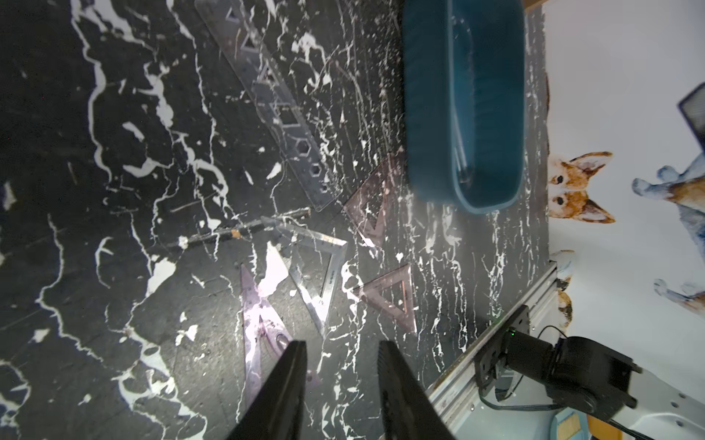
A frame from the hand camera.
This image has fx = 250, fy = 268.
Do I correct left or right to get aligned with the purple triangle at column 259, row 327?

left

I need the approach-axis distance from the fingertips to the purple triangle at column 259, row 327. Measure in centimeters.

7.2

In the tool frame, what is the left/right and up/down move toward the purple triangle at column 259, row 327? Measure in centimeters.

6.6 left, 7.2 down

